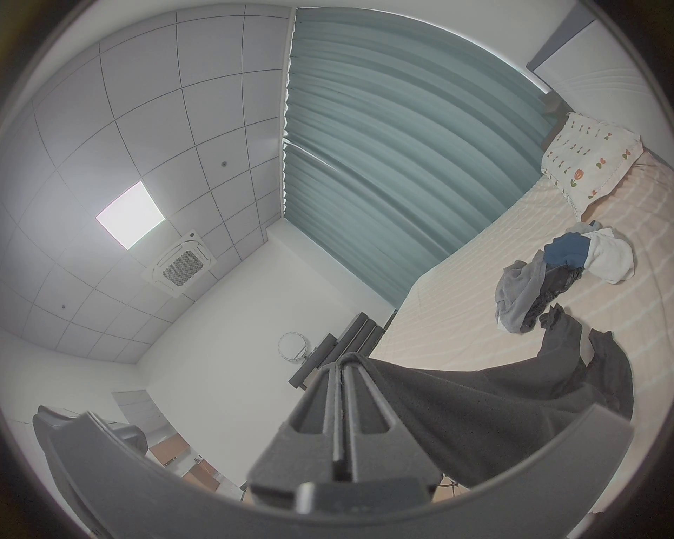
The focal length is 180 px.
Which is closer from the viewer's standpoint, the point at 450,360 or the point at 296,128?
the point at 450,360

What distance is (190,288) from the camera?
2.51 m

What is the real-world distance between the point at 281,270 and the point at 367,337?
201.0 cm

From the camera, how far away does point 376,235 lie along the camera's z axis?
7.732 feet

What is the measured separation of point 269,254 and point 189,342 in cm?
224.6

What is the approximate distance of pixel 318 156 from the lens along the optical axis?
80.46 inches

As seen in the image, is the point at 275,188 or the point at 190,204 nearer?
the point at 190,204

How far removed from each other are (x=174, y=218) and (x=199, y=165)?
2.191 feet

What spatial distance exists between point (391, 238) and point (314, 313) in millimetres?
1867

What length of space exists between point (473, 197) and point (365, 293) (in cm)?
230.3

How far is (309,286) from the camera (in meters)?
3.37

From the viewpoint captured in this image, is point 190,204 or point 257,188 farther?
point 257,188

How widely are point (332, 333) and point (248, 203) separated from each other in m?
2.56

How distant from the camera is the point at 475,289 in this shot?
80.3 cm

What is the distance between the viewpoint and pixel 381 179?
1.77 meters

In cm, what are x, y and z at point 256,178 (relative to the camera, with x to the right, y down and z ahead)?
(-115.2, -132.4, 232.6)

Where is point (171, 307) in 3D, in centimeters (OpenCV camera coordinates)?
(-272.3, 62.4, 233.4)

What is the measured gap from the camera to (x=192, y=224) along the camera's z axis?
1.90m

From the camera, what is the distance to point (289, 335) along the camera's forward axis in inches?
117.00

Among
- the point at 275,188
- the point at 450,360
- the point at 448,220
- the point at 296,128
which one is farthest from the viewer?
the point at 275,188

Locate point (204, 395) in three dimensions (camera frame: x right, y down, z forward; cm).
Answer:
(-222.2, 211.8, 225.4)

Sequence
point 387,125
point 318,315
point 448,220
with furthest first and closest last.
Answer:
point 318,315 > point 448,220 > point 387,125

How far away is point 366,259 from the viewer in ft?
9.27
